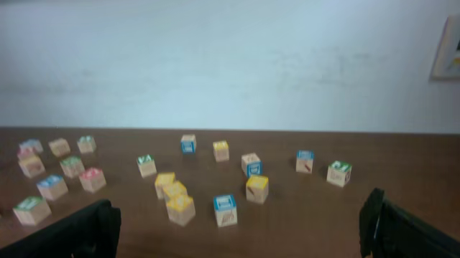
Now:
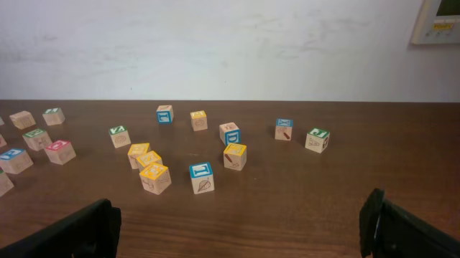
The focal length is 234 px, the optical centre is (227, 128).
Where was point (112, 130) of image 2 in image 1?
[140, 159]
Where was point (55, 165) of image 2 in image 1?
[88, 192]
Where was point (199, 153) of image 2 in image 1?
[222, 185]
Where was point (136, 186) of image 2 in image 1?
[162, 217]
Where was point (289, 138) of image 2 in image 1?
[310, 171]
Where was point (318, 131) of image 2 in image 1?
[340, 164]
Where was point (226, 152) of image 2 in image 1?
[248, 184]
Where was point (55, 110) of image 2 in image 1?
[88, 137]
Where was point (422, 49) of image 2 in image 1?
[444, 81]
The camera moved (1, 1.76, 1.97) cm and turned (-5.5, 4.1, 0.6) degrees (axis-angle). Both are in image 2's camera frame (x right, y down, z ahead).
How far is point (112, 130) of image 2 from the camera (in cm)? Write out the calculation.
In image 1: (140, 159)
Lens distortion: small
Corrected for the turn = (140, 159) rotated by (5.5, -4.1, -0.6) degrees = (121, 138)
Parallax in x = 121 − 112 = 9 px, too small to triangulate
Estimated depth ≈ 45.2 cm
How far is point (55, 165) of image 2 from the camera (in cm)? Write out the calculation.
In image 1: (88, 192)
Lens distortion: small
Corrected for the turn = (88, 192) rotated by (5.5, -4.1, -0.6) degrees = (68, 172)
Parallax in x = 68 − 55 = 13 px
Pixels from centre = 68 − 227 = -159 px
Depth = (focal length × move right − pixels from centre × move ahead) / parallax = (234 × 1 − (-159) × 1.97) / 13 = (234 − (-313.23)) / 13 = 547.23 / 13 = 42.1 cm
